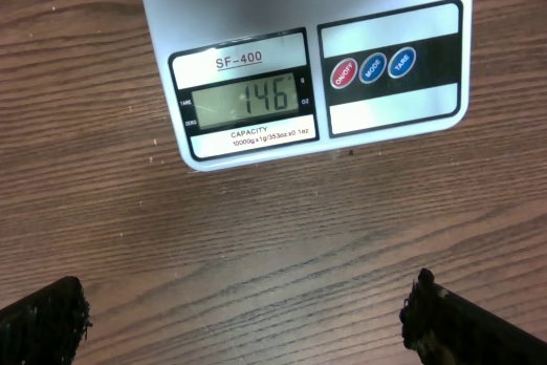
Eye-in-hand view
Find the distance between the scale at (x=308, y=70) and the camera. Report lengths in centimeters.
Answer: 16.8 centimetres.
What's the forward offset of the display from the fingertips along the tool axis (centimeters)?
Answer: 10.2 centimetres.
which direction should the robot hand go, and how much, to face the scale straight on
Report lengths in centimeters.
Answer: Right 2.8 centimetres, then up 4.5 centimetres.
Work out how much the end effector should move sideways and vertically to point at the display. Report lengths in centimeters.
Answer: Right 0.3 centimetres, then up 3.2 centimetres.
